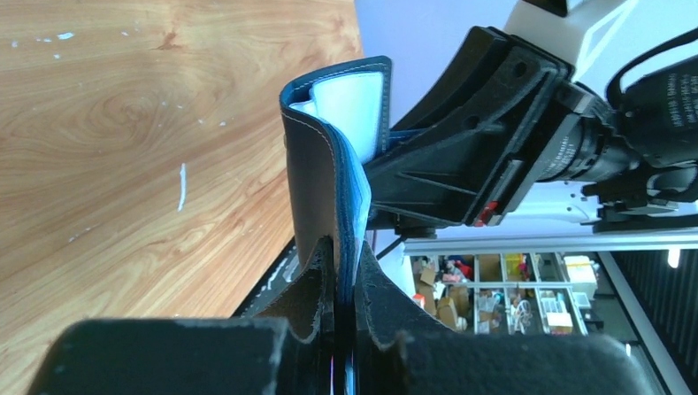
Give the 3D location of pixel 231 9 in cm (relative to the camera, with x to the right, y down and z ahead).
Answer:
(-10.2, -16.4, 33.2)

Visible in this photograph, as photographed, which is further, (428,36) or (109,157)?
(428,36)

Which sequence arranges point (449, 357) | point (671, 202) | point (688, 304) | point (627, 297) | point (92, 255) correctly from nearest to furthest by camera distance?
point (449, 357) → point (92, 255) → point (671, 202) → point (688, 304) → point (627, 297)

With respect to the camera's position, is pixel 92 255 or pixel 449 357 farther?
pixel 92 255

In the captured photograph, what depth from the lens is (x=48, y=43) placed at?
18.7 cm

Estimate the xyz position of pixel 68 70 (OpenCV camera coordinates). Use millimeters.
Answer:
(-144, -65, 195)

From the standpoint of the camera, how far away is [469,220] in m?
0.22

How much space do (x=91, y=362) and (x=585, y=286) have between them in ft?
17.90

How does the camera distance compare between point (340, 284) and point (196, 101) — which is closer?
point (340, 284)

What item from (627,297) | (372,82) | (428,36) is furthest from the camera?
(627,297)

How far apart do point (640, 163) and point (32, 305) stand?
355mm

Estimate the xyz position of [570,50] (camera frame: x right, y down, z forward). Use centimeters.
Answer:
(10.9, -7.3, 18.7)

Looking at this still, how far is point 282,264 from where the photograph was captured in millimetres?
386

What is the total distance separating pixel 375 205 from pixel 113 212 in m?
0.15

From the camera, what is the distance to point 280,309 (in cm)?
8.1

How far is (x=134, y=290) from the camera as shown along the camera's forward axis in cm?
22.2

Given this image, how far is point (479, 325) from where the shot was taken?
4432 millimetres

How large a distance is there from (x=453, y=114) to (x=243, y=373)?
18.9 centimetres

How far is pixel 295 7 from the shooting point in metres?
0.46

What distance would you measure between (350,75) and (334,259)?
3.56 inches

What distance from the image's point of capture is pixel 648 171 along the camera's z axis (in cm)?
24.9

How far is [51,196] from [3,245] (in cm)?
3.0

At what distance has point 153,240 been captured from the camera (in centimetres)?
23.8
